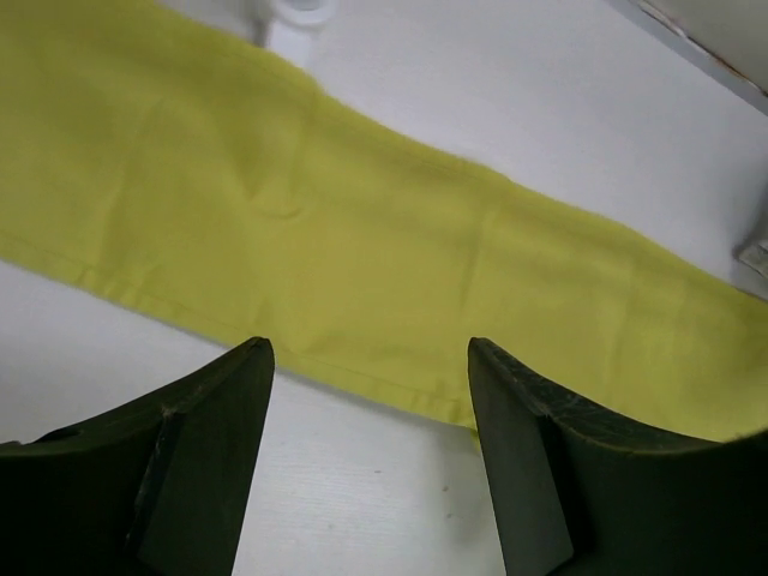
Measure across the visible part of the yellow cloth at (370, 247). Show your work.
Actual size ~ 20.3 cm
Opposite edges: (320, 379), (412, 142)
Size in pixels = sqrt((412 - 320)**2 + (379 - 142)**2) = 254 px
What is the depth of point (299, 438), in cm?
36.4
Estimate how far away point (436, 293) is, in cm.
39.9
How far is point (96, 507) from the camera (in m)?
0.059
